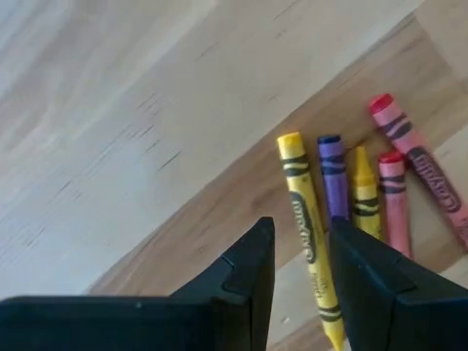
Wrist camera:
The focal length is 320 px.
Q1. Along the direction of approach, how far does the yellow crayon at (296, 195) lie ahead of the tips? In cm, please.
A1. 0.9 centimeters

